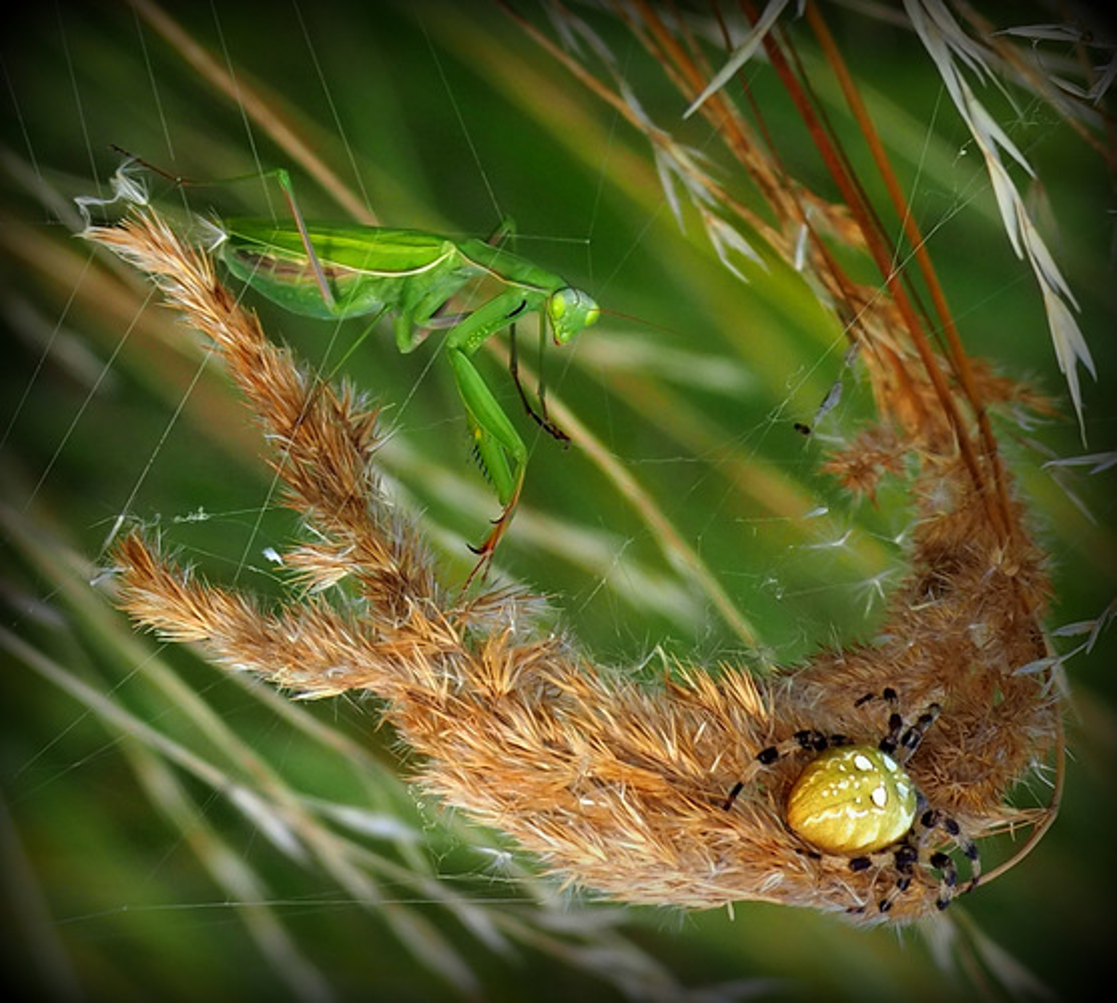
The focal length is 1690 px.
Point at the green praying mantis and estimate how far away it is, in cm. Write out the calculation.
Position in the image: (418, 311)
Endpoints: (121, 151), (566, 436)
Span in the image = √((566 − 121)² + (436 − 151)²) = 528 px
True span ≈ 5.4 cm
Distance from the camera = focal length × true span ÷ span in the image = 1690 × 5.4 ÷ 528 = 17.3 cm
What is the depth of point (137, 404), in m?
0.18
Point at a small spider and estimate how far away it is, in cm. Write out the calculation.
Position in the image: (871, 803)
Endpoints: (787, 739), (973, 887)
Span in the image = √((973 − 787)² + (887 − 739)²) = 238 px
True span ≈ 2.5 cm
Distance from the camera = focal length × true span ÷ span in the image = 1690 × 2.5 ÷ 238 = 17.8 cm
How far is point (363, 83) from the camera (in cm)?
17.2
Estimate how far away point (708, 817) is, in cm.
17.3
